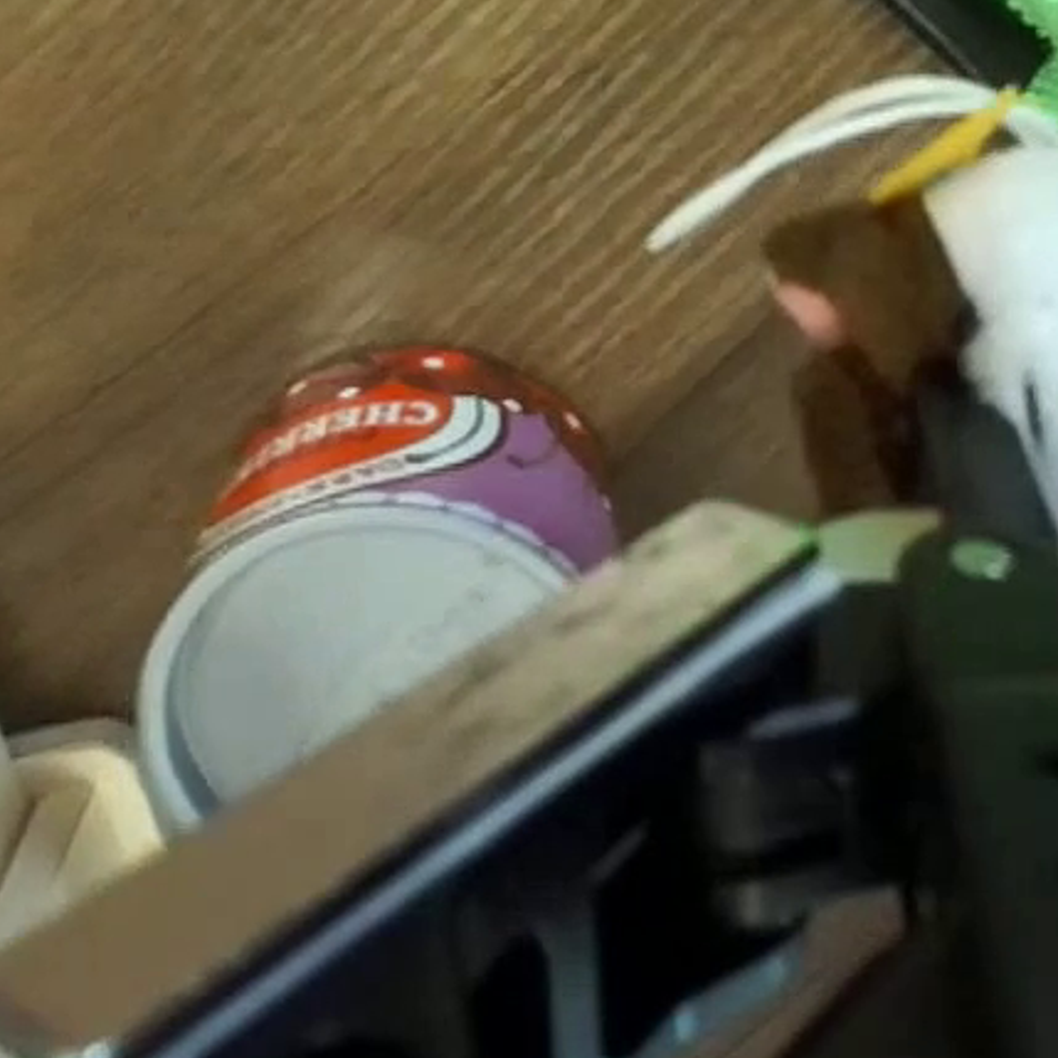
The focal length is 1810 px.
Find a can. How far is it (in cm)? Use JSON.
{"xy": [415, 516], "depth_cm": 23.6}
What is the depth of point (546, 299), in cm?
29.2
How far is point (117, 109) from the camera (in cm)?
27.5
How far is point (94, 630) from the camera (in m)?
0.307
